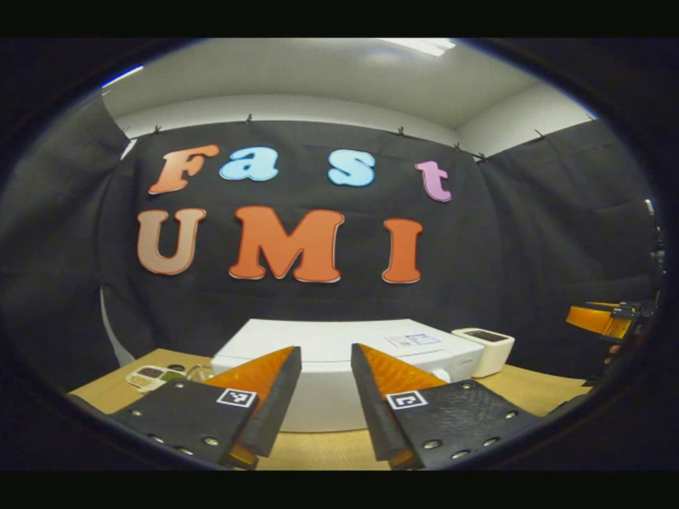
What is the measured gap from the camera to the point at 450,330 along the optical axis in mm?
739

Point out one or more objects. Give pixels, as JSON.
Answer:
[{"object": "white microwave oven", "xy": [348, 353]}, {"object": "wooden table", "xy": [504, 392]}]

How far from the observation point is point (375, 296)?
755mm

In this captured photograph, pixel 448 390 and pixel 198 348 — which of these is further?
pixel 198 348

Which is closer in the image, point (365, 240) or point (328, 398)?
point (328, 398)

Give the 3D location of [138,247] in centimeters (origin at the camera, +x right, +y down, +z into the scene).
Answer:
(-77.3, -3.4, 62.2)

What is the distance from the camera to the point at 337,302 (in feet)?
2.44

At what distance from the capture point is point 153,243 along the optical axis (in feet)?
2.08

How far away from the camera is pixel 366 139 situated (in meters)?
0.90

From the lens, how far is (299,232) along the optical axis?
0.75 meters

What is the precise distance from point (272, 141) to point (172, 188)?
48.4cm

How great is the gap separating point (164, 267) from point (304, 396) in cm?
71.9

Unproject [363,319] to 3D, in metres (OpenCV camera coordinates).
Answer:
(0.084, 0.253, 0.741)

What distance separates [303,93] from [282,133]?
3.857ft

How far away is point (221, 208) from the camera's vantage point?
2.360ft

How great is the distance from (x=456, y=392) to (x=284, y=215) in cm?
76.3

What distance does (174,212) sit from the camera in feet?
2.24
